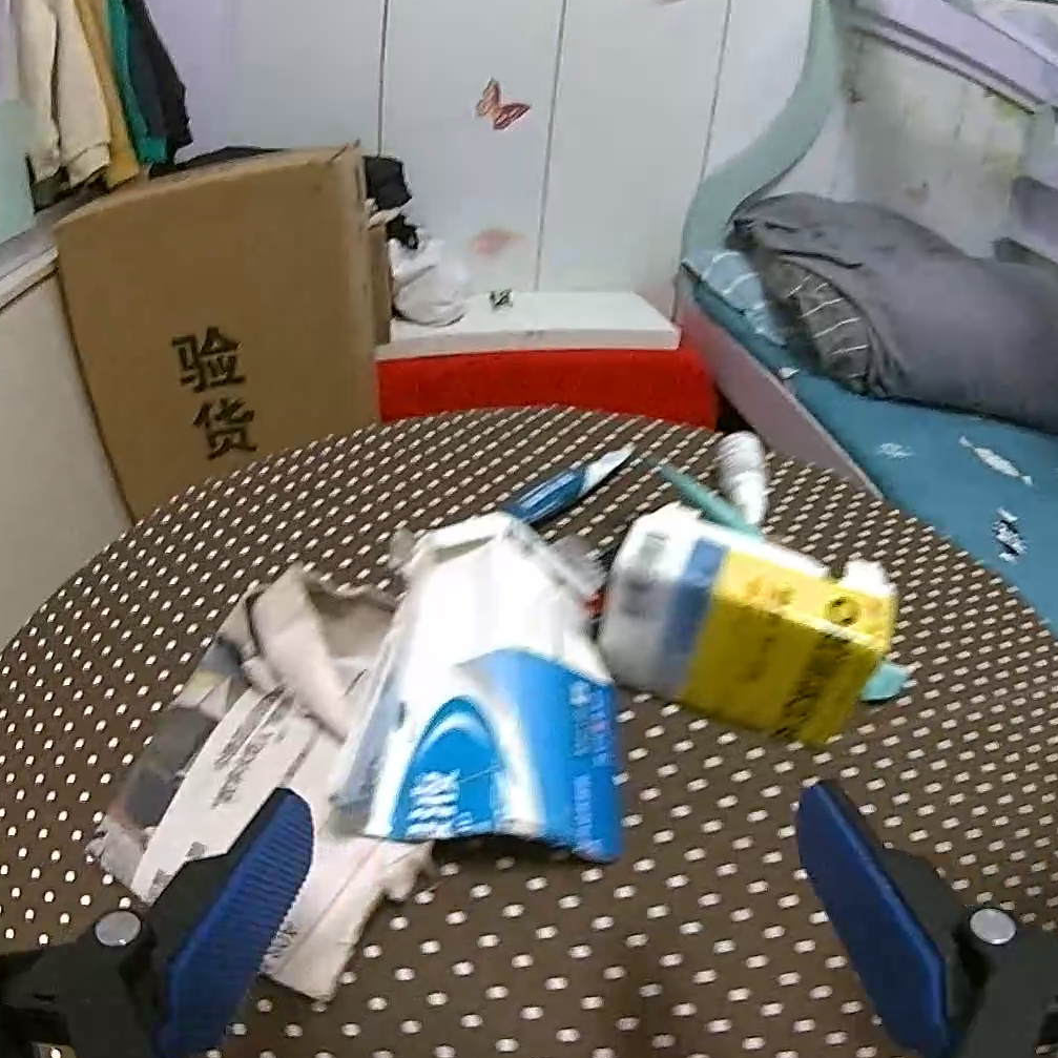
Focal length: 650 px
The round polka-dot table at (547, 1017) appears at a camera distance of 158 millimetres.
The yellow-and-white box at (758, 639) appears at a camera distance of 205 millimetres.
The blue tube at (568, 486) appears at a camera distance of 315 millimetres.
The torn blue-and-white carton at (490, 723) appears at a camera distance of 189 millimetres.
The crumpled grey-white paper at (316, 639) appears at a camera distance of 212 millimetres.
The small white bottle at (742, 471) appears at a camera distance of 323 millimetres.
